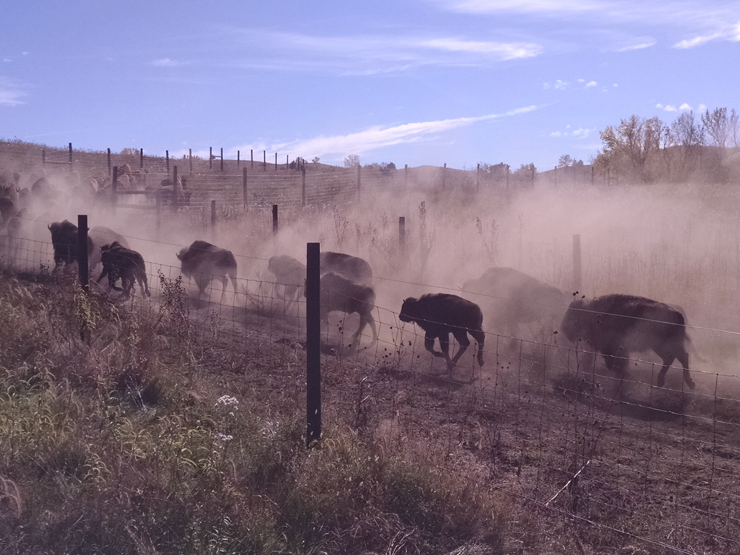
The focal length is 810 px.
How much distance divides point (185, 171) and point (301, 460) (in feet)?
170

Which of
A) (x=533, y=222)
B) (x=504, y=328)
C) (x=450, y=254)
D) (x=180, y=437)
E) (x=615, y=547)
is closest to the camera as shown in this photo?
(x=615, y=547)

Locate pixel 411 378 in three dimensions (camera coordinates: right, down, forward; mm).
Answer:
(570, 1360, 10911)

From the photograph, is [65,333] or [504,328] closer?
[65,333]

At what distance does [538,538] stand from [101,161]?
183 ft

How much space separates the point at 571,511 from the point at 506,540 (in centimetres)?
80

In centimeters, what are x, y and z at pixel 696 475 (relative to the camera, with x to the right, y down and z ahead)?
(292, 178, 713)

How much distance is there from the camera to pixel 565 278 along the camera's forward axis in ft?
58.8

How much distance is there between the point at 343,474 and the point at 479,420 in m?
3.07

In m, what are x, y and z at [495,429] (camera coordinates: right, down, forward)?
(1.28, 1.54, 8.13)

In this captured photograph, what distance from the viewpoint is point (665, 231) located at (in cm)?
2486

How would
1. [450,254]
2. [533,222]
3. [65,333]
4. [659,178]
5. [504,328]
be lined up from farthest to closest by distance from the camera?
[659,178], [533,222], [450,254], [504,328], [65,333]

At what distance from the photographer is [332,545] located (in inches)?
207

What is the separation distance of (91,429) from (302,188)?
30748 millimetres

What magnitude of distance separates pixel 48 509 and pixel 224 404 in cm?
240

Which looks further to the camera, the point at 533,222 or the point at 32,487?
the point at 533,222

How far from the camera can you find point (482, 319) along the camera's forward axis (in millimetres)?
12543

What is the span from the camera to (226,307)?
1666cm

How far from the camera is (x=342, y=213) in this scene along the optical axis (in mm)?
29438

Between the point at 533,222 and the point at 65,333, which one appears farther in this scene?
the point at 533,222

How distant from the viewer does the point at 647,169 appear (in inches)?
1825

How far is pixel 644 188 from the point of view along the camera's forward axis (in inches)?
1478

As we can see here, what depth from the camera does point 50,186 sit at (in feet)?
96.1
